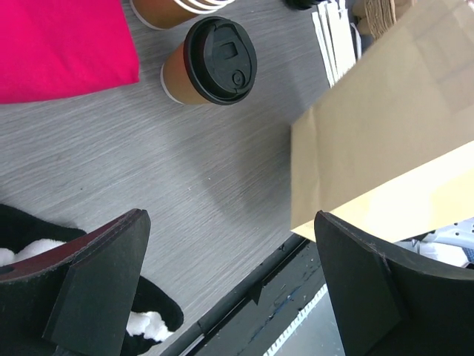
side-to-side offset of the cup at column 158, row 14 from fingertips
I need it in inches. 3.1 in left
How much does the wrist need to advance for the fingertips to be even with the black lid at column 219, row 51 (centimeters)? 19.9 cm
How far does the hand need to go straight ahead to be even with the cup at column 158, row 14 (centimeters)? 24.9 cm
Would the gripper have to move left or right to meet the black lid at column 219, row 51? left
